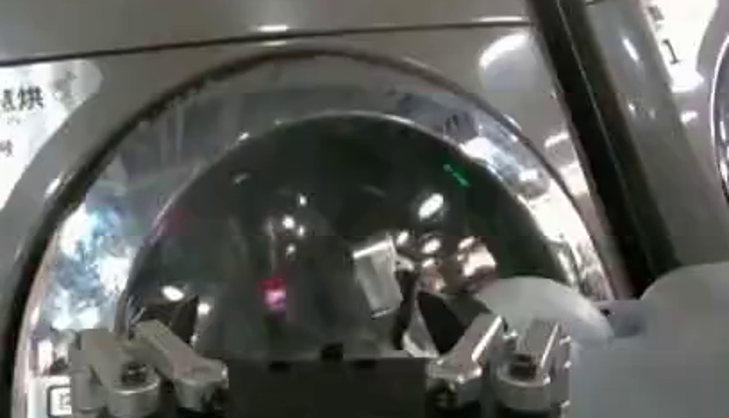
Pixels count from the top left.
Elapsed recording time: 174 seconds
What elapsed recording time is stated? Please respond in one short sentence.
The stated elapsed recording time is 174 seconds.
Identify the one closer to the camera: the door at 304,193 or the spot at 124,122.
the spot at 124,122
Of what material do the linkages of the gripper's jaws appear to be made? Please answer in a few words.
Silver-coloured metal
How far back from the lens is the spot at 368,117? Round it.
0.21 m
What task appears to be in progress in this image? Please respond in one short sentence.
The gripper appears to be approaching the round door of a laundry machine.
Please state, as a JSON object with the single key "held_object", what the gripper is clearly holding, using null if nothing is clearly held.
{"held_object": null}
